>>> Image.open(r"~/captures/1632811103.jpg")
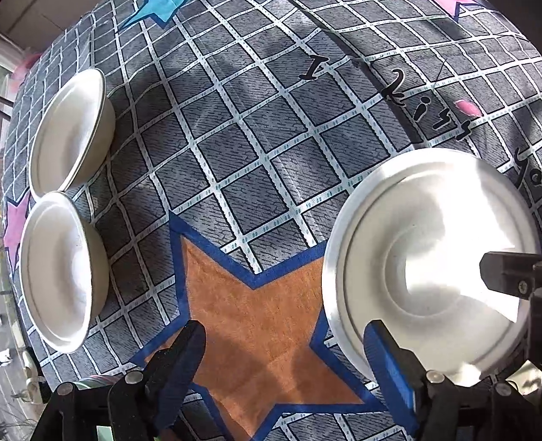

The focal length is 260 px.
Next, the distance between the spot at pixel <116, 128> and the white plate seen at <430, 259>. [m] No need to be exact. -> 0.28
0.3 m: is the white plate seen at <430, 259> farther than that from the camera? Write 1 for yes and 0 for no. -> 0
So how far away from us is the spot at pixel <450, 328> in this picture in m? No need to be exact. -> 0.13
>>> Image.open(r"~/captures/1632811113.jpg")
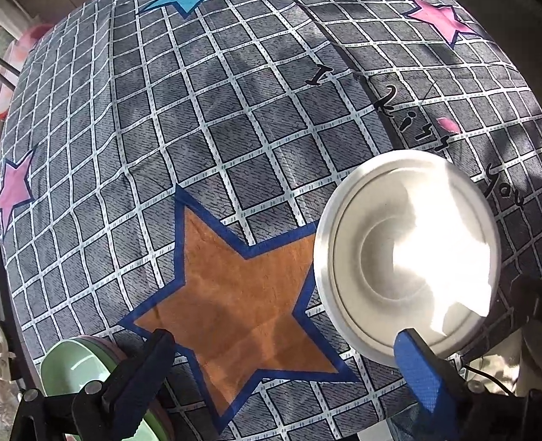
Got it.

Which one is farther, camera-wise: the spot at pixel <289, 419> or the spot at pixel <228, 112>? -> spot at pixel <228, 112>
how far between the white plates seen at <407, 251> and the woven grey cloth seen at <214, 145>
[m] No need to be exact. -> 0.17
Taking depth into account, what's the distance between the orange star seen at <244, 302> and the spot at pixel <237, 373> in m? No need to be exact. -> 0.06
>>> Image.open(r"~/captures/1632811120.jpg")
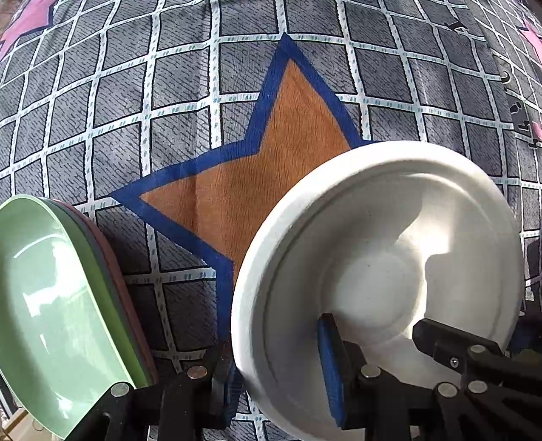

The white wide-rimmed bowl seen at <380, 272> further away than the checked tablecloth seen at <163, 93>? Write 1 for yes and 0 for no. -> 0
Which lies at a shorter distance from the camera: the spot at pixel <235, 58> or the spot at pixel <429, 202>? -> spot at pixel <429, 202>
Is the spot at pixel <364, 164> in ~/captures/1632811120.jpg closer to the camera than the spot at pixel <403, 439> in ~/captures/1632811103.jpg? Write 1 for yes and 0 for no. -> 1
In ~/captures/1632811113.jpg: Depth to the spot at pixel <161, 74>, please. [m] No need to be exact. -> 0.22
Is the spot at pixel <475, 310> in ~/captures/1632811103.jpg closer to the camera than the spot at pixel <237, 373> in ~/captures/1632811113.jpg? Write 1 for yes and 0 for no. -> 1
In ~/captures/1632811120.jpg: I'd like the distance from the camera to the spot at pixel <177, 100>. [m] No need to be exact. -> 0.15
